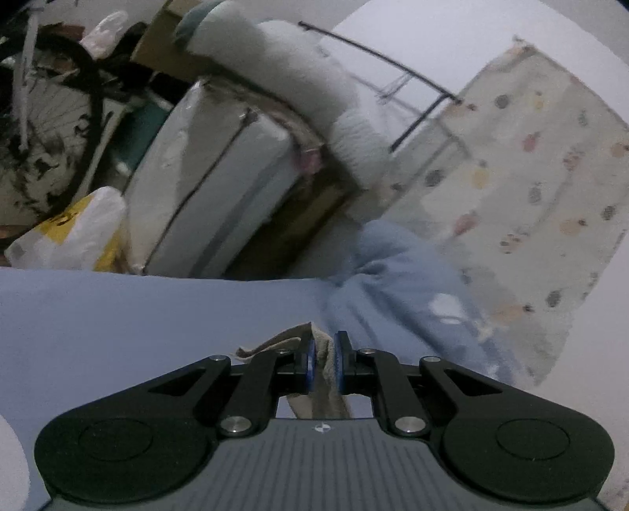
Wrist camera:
The range from the camera to the mattress at 212,173 is 67 centimeters.
In this photo, of pixel 212,89 and pixel 445,128, the more distant one is pixel 445,128.
The z-distance from the camera to pixel 413,164 is 117 centimeters.
